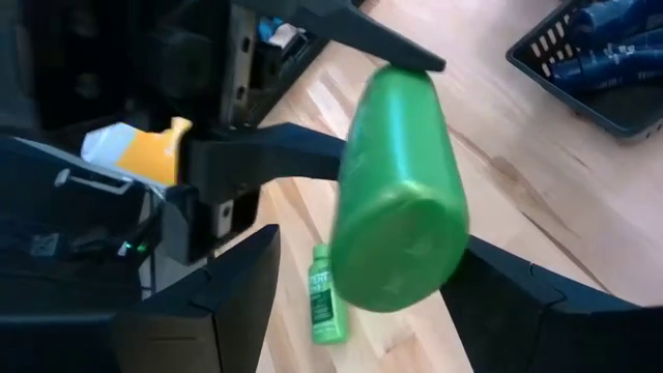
(1) How would the gripper need to translate, in its own coordinates, for its tips to touch the green tube @ (399,233)? A rough figure will do. Answer in a sentence.
Solution: For the jaws to reach the green tube @ (399,233), they need to travel 0.00 meters to the right, 0.02 meters up and 0.03 meters back.
(2) How far in front of the tool tip does the black basket @ (625,108) sit along the approach axis, ignoring sideways offset? A rough figure will do. Answer in a sentence.
Solution: Counting only the direction the gripper points, the black basket @ (625,108) is ahead of the jaw tips by 0.15 meters.
(3) Determine whether the black basket @ (625,108) is positioned to the right of the gripper in the frame. Reply YES or NO.
Solution: YES
(4) In the wrist cam view, is the black basket @ (625,108) up or down from where the gripper points, and by how much? A rough figure will do. Answer in a sentence.
Solution: For the arm to point straight at the black basket @ (625,108), its up/down shift in the gripper's own frame is 0.02 meters up.
